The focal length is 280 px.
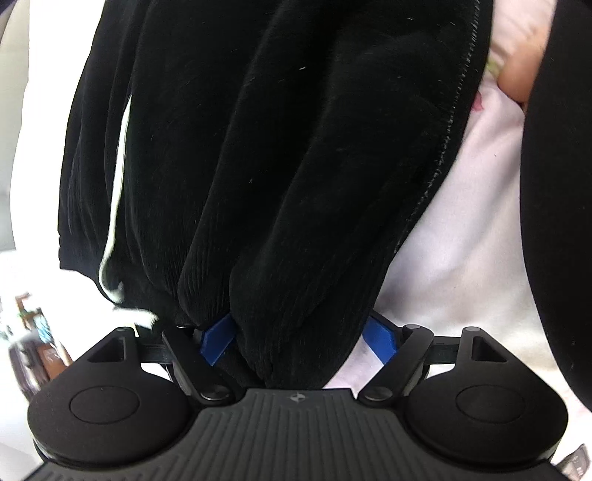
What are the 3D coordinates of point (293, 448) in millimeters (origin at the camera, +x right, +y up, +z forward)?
(0, -40, 43)

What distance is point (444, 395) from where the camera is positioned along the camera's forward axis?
0.173 feet

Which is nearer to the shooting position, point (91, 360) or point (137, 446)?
point (137, 446)

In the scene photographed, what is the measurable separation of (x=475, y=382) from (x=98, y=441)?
91 millimetres

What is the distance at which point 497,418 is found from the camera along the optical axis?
0.133 feet

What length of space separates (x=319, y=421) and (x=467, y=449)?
33mm

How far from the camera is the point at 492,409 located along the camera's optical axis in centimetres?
4.3

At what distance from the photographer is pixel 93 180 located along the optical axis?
20.8 centimetres

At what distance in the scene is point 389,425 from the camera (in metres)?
0.048

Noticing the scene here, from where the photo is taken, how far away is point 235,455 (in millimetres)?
40

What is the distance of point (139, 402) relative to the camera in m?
0.050

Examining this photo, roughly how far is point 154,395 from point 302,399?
1.44 inches

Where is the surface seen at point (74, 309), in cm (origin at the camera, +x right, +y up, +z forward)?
(-39.6, -11.4, 36.5)

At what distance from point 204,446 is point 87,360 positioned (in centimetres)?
5.0

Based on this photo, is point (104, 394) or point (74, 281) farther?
point (74, 281)

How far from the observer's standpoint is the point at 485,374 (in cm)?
5.6

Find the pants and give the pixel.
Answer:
(266, 155)

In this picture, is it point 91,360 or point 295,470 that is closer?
point 295,470
